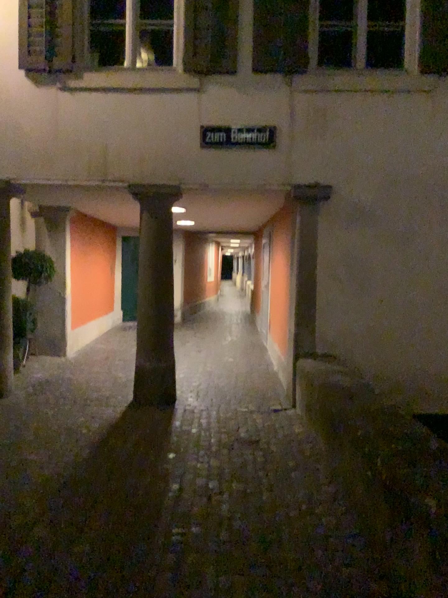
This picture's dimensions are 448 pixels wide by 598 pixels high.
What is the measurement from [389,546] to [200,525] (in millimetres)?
1058

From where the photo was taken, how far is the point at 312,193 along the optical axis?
16.1ft

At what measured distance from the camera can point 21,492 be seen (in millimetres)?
3150

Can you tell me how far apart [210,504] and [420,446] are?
4.47 ft

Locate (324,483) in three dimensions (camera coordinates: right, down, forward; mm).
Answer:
(704, 1326, 3422)

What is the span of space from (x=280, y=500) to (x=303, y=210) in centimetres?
279

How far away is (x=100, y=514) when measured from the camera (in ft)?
9.71

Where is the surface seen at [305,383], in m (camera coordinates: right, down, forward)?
(0.78, 0.86, 4.67)

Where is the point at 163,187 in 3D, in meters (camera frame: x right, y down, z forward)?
(-0.60, -1.05, 4.93)

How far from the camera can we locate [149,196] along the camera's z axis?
4.94 m

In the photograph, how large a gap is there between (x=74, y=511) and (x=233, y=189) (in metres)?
3.26

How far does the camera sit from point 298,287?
4977 mm

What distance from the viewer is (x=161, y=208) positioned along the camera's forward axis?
4.96 m

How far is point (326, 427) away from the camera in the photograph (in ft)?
11.5

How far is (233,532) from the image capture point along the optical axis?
2.82 meters

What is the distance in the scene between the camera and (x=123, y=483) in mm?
3365

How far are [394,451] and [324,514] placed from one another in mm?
755
